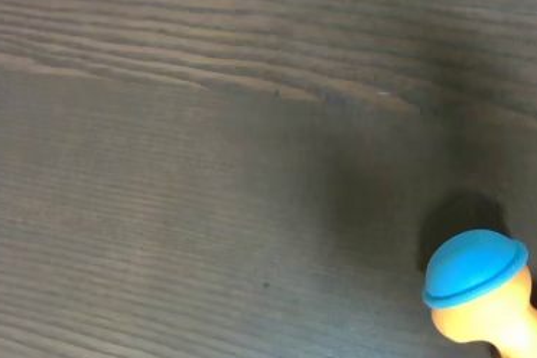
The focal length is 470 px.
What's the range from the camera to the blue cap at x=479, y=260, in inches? 8 in.
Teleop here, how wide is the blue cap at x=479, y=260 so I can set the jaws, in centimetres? 3 cm.
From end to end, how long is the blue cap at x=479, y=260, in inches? 2 in.
